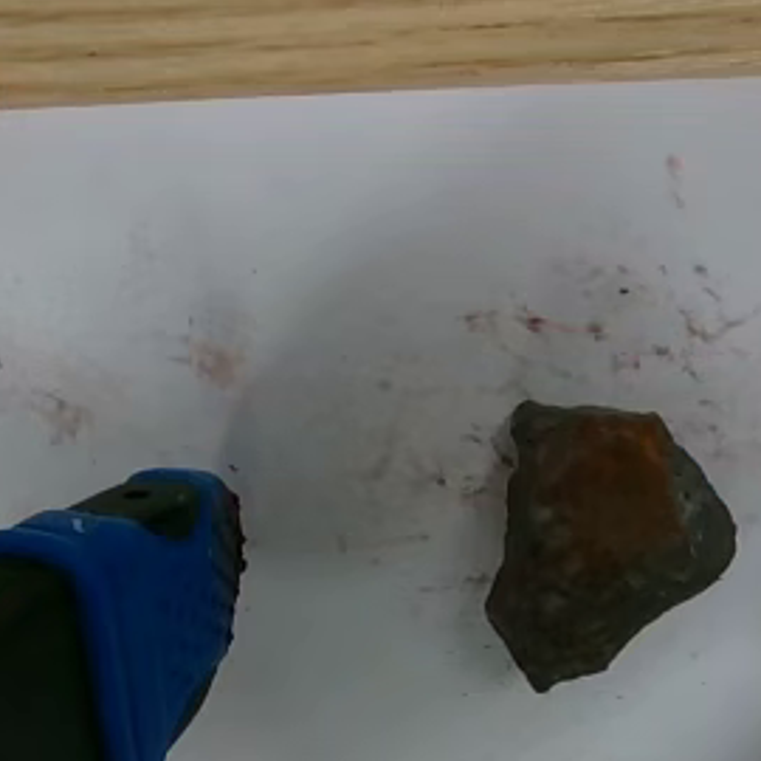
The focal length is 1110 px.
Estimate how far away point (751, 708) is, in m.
0.13
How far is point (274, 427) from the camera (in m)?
0.12
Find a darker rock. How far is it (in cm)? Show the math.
Position in the image: (621, 531)
Edge pixels: (488, 597), (677, 445)
Size in the image = sqrt((677 - 488)^2 + (597 - 445)^2) = 243 px
Physical size: about 2.5 cm
Depth = focal length * physical size / size in the image = 1110 * 2.5 / 243 = 11.4 cm
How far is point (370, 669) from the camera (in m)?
0.13
